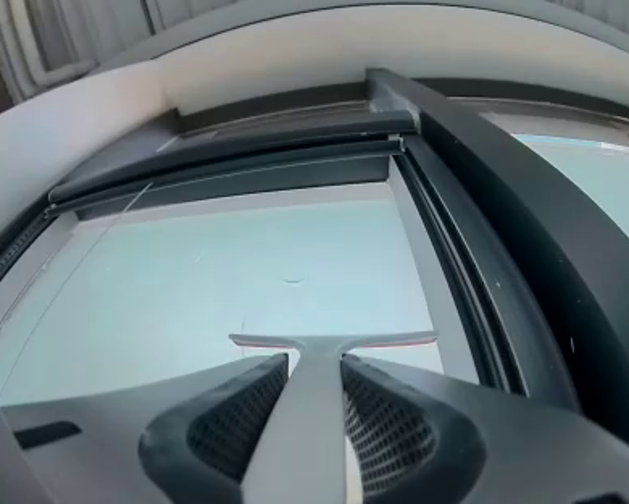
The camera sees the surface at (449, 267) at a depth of 18.2 centimeters.
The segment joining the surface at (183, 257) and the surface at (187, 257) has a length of 0.8 centimeters.
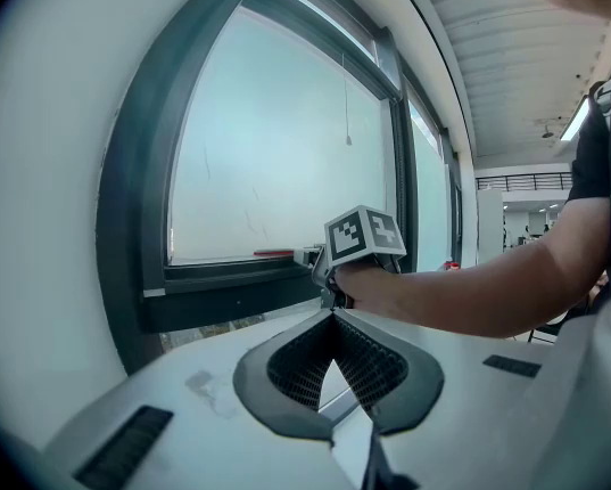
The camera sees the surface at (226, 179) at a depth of 34.3 centimeters.
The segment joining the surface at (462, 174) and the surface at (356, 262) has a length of 340.2 centimeters.
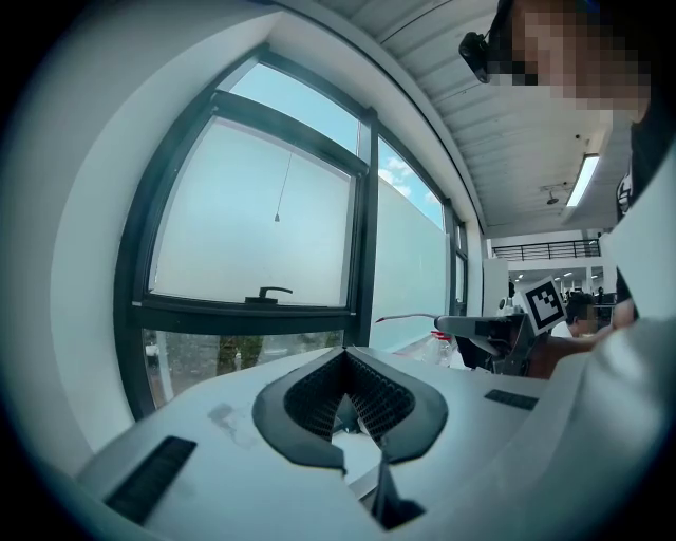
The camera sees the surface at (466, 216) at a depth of 223.7 centimeters.
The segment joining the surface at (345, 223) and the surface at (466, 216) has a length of 261.0 centimeters.
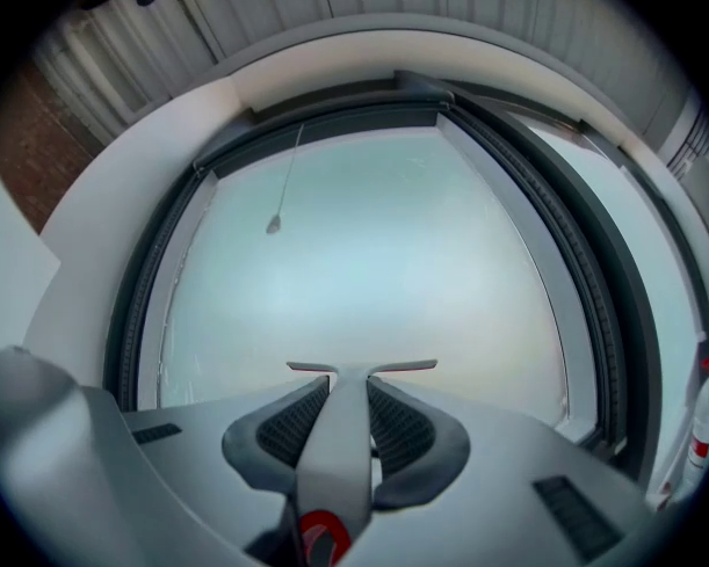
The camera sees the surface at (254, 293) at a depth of 27.0 centimeters.
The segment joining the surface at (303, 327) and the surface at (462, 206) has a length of 33.5 centimeters.
